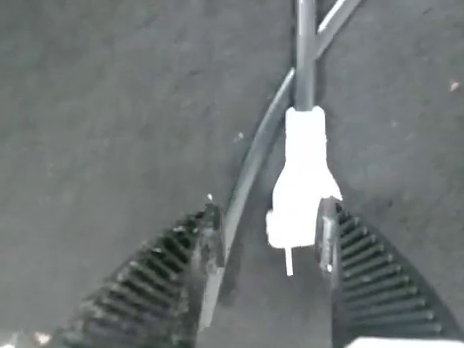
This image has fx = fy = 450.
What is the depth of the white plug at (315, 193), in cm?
13.4
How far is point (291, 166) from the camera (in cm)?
12.7
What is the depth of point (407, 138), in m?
0.126
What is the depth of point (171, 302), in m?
0.093
